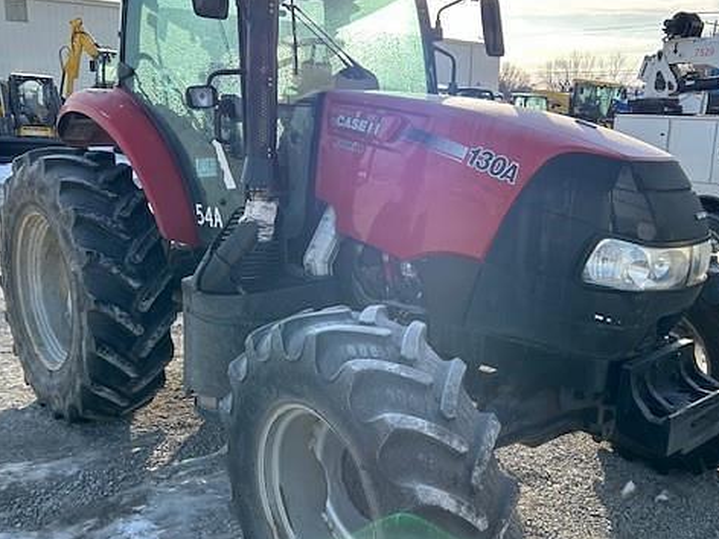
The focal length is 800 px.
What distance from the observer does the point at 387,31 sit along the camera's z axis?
3.84 metres

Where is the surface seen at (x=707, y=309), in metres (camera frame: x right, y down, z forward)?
(1.48, 0.17, 3.31)

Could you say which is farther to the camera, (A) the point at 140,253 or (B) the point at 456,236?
(A) the point at 140,253

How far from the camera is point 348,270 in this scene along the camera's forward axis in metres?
3.10

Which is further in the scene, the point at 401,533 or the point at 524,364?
the point at 524,364

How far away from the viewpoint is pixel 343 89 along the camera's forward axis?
3.32m

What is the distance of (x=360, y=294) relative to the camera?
10.1 ft

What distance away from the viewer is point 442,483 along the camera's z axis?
2.02 meters

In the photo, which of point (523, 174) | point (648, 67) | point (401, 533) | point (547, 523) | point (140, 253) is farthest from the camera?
point (648, 67)

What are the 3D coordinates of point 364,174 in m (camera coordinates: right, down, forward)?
(0.02, -0.34, 2.87)

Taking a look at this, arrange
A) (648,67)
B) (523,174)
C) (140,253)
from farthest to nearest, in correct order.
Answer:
(648,67)
(140,253)
(523,174)

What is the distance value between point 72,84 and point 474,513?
1419 cm

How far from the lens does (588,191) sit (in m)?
2.47

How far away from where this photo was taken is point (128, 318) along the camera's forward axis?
3.66 m

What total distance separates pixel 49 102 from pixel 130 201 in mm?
14555

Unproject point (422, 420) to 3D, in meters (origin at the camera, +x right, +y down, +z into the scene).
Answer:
(0.16, 0.39, 2.04)

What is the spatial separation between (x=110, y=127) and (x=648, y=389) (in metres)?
2.71

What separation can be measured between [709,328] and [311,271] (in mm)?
1706

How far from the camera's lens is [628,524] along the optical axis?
3193 mm

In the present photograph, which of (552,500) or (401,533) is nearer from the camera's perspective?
(401,533)

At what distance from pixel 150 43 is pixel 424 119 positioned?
1.82 m

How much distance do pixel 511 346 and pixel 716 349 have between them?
112cm

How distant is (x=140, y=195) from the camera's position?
3935 millimetres
